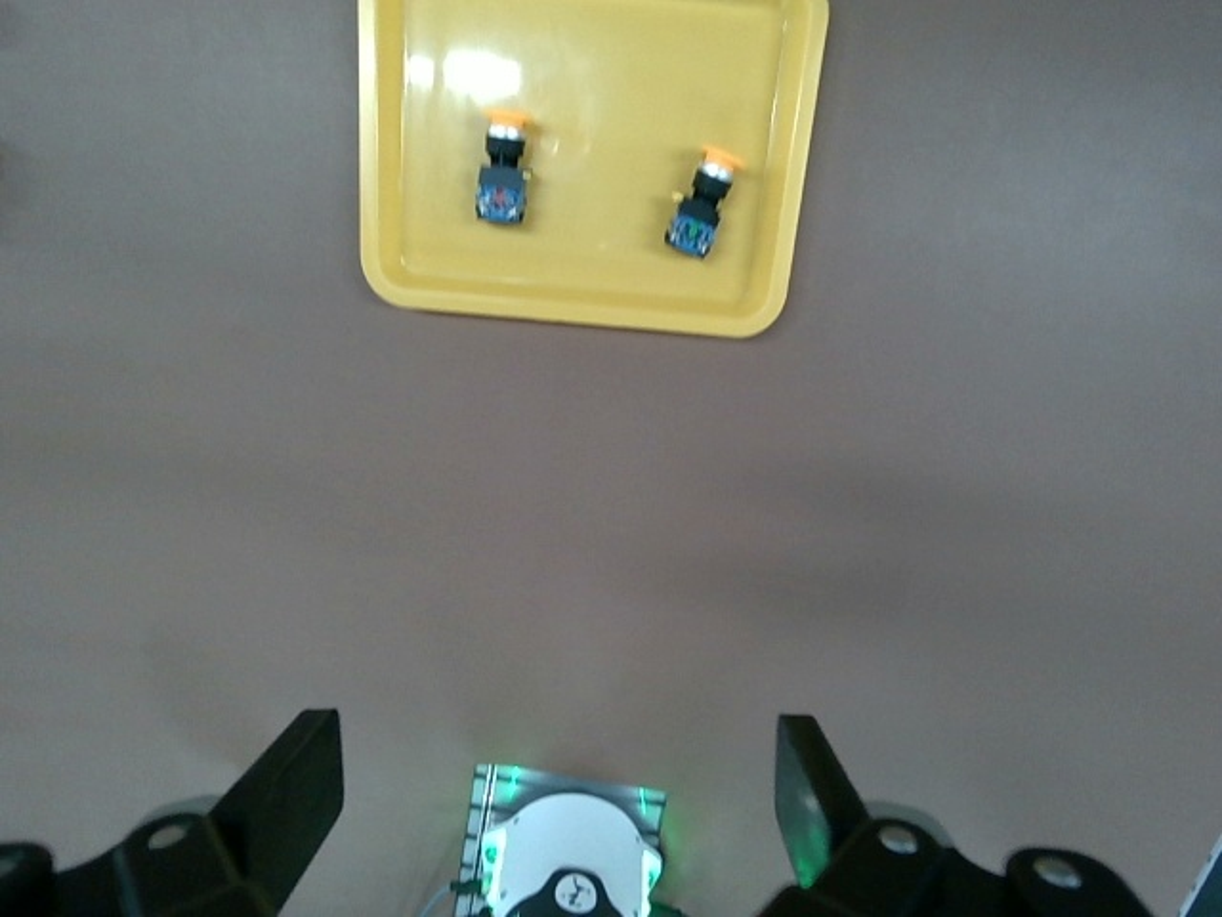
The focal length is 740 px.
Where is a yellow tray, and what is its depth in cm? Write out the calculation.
Location: (594, 113)
Edges: (359, 169), (806, 169)
Size in the image = 806 − 359 = 447 px
Physical size ≈ 33.7 cm
Depth = focal length × physical size ÷ size in the image = 740 × 33.7 ÷ 447 = 55.8 cm
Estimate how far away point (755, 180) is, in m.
0.580
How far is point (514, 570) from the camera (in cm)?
68.1
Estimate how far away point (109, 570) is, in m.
0.687
